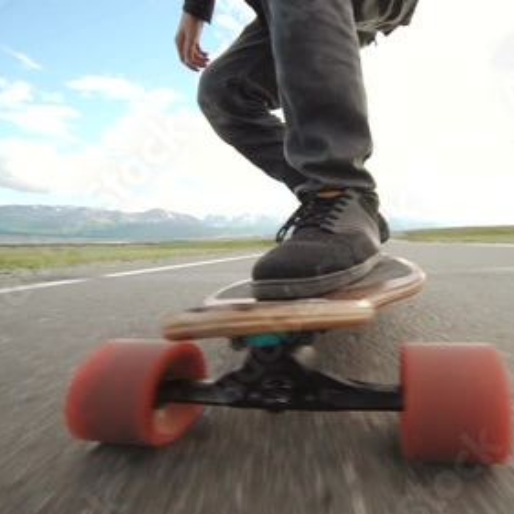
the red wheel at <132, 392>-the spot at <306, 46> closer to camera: red wheel at <132, 392>
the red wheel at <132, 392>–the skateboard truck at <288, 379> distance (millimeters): 88
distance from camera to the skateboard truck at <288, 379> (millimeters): 335
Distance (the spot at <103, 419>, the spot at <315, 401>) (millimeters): 120
